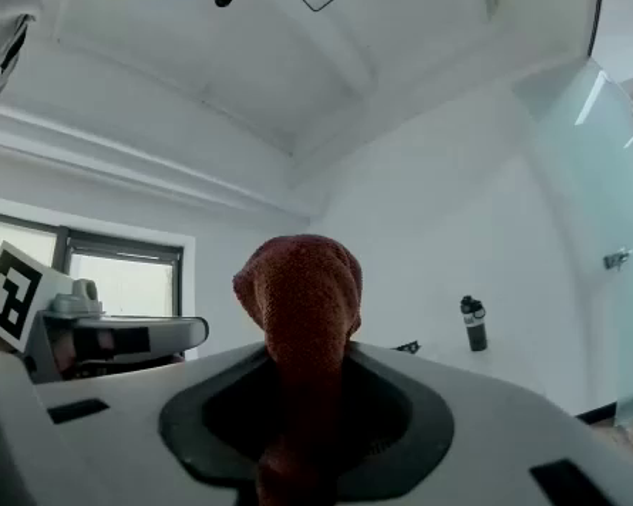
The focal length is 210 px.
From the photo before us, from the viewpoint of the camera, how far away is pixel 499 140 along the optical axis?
43.60 inches

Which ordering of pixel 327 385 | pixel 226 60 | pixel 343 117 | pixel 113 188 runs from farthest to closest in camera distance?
1. pixel 343 117
2. pixel 226 60
3. pixel 113 188
4. pixel 327 385

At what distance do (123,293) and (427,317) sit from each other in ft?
7.074

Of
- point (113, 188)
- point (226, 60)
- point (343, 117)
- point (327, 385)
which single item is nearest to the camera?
point (327, 385)

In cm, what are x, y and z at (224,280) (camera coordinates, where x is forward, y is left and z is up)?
(158.3, 71.7, -22.3)

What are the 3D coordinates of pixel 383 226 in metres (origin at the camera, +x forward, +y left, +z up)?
(1.645, -0.530, 0.204)

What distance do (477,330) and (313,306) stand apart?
0.922 meters

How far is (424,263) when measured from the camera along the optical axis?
142.0 cm

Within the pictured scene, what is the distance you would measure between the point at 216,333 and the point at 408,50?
3191 mm

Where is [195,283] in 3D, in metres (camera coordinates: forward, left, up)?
(1.412, 0.866, -0.231)

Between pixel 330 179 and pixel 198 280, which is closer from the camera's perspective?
pixel 198 280

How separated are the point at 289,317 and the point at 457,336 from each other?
5.142 feet

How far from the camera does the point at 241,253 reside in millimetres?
1771

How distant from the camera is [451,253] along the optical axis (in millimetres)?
1309

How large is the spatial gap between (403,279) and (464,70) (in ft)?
6.404

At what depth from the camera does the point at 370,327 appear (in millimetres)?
1619

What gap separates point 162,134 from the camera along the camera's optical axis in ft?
4.522

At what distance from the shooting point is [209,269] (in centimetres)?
151.8

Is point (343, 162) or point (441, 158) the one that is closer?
point (441, 158)

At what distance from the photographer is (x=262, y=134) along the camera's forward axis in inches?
91.16

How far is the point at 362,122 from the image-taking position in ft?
6.343

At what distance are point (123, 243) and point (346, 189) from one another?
1.904 m

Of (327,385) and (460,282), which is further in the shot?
(460,282)
